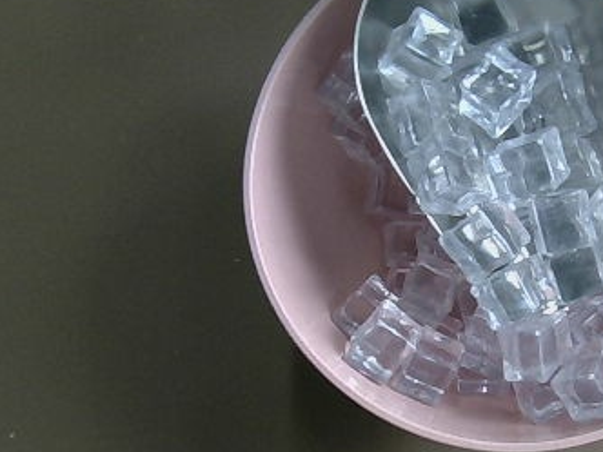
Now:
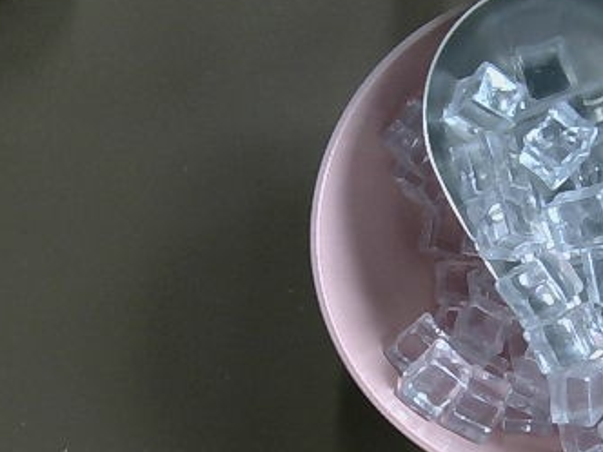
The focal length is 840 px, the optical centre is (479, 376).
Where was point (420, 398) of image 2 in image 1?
[369, 362]
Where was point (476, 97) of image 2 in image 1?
[410, 44]
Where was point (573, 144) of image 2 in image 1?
[512, 89]
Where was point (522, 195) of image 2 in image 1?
[463, 146]
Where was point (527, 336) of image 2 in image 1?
[475, 292]
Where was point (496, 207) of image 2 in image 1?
[436, 160]
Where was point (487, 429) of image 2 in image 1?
[441, 391]
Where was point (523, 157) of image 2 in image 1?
[463, 105]
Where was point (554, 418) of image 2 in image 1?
[507, 376]
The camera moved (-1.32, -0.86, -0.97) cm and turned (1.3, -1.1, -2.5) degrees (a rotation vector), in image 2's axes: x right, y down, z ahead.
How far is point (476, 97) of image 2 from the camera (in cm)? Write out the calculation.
In image 1: (410, 44)
Lens distortion: small
Corrected for the turn = (410, 44) rotated by (-1.3, 1.1, 2.5) degrees = (441, 64)
Disparity in x = 441 - 476 = -35 px
Pixels from centre = 441 - 479 = -38 px
Depth = (focal length × move right - pixels from centre × move ahead) / disparity = (840 × (-1.32) - (-38) × (-0.97)) / (-35) = (-1108.8 - 36.86) / (-35) = -1145.66 / (-35) = 32.7 cm
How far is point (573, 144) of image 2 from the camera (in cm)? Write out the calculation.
In image 1: (512, 89)
Lens distortion: small
Corrected for the turn = (512, 89) rotated by (-1.3, 1.1, 2.5) degrees = (540, 112)
Disparity in x = 540 - 573 = -33 px
Pixels from centre = 540 - 479 = 61 px
Depth = (focal length × move right - pixels from centre × move ahead) / disparity = (840 × (-1.32) - 61 × (-0.97)) / (-33) = (-1108.8 - (-59.17)) / (-33) = -1049.63 / (-33) = 31.8 cm
